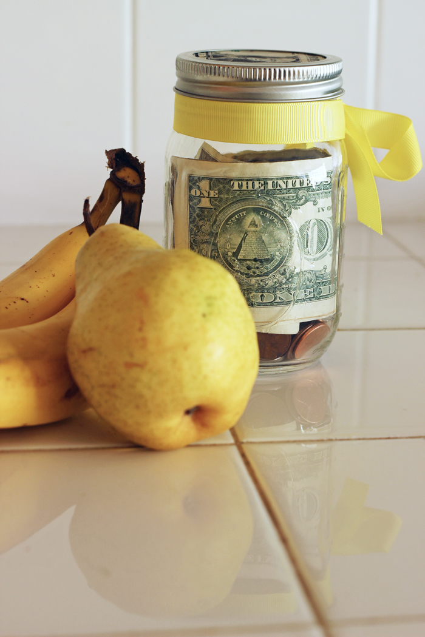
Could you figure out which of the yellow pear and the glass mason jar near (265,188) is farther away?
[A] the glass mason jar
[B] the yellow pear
[A] the glass mason jar
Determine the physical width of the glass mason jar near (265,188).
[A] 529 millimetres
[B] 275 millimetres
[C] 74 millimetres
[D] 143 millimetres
[C] 74 millimetres
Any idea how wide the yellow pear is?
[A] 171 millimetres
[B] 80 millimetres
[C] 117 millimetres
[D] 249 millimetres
[B] 80 millimetres
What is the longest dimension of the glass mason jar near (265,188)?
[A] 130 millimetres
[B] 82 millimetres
[A] 130 millimetres
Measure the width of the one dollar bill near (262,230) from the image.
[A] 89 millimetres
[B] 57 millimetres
[B] 57 millimetres
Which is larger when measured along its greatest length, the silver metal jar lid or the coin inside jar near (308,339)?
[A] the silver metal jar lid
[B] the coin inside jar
[A] the silver metal jar lid
